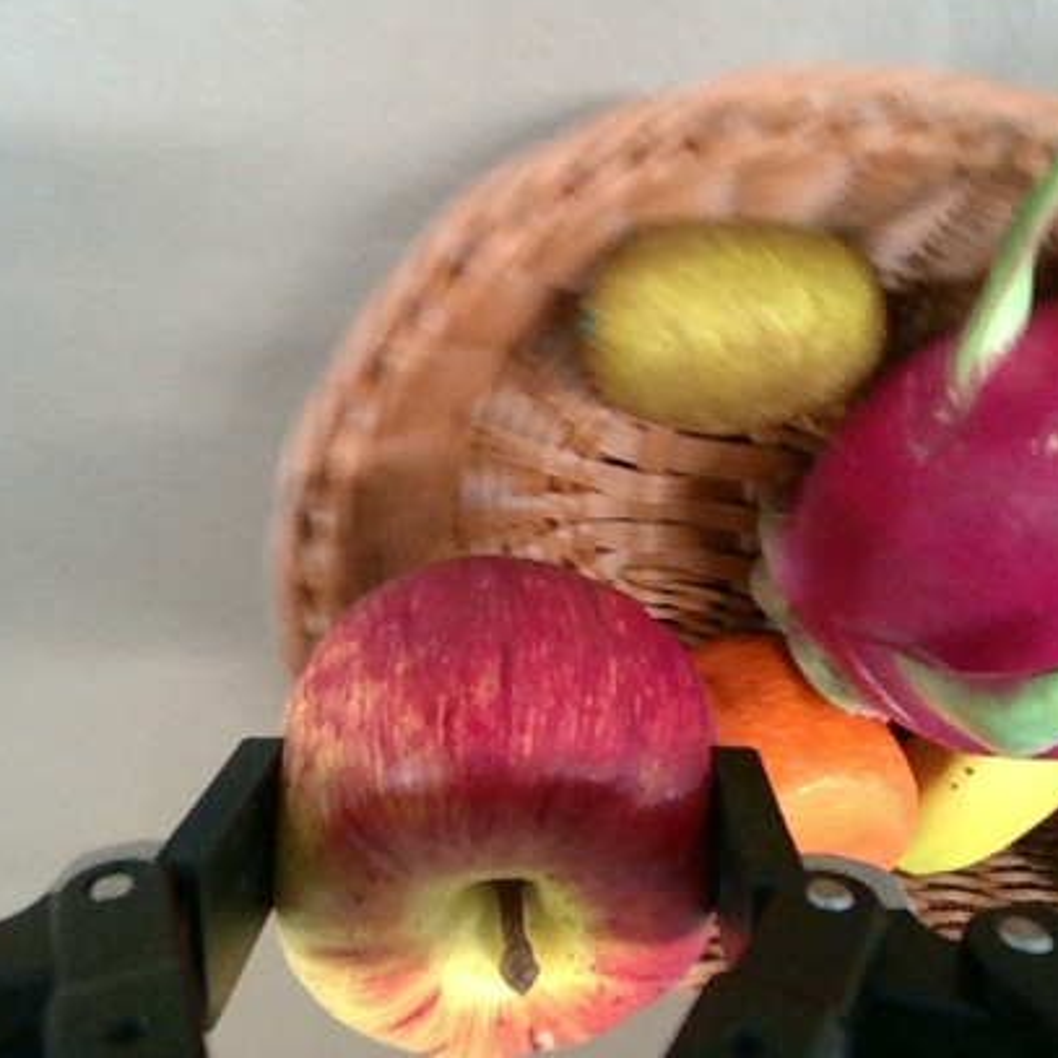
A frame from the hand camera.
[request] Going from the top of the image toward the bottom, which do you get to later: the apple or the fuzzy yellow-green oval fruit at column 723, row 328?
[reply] the apple
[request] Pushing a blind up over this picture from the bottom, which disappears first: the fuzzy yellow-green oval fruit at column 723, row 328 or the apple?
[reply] the apple
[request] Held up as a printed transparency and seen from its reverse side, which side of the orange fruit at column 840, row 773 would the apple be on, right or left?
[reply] right
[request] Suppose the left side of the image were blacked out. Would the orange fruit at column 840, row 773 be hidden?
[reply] no
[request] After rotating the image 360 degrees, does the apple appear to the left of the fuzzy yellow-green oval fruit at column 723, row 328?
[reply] yes
